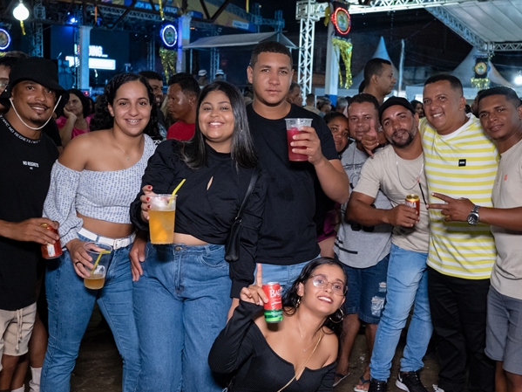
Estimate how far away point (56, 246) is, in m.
2.257
